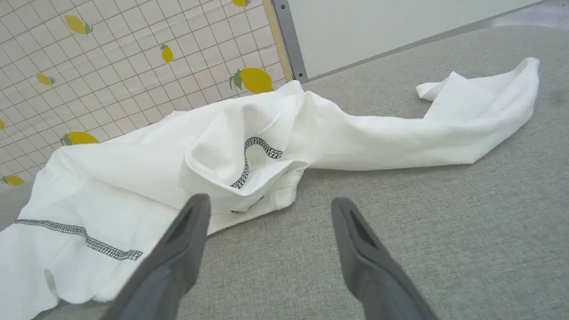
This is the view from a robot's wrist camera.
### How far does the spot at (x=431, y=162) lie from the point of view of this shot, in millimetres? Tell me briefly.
From where the picture was taken, the spot at (x=431, y=162) is about 226 millimetres away.

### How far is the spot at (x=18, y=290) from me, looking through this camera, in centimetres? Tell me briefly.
The camera sees the spot at (x=18, y=290) at a depth of 22.4 centimetres.

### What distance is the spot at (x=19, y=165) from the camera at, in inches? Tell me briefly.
In camera coordinates, the spot at (x=19, y=165) has a depth of 37.9 inches.

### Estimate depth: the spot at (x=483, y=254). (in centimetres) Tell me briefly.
The camera is separated from the spot at (x=483, y=254) by 17.4 centimetres.

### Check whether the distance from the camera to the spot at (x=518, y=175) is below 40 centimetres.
Yes

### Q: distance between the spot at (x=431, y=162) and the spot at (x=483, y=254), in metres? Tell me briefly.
Straight-line distance, the spot at (x=431, y=162) to the spot at (x=483, y=254): 0.073 metres.

